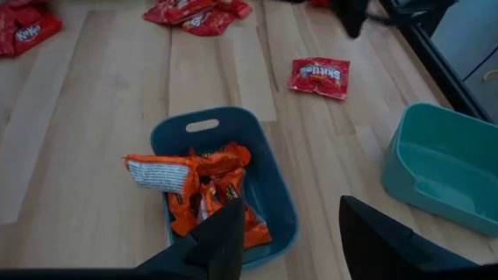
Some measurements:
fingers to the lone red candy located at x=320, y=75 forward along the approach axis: 31.5 centimetres
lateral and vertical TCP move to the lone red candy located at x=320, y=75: 7.4 centimetres to the right, 2.7 centimetres up
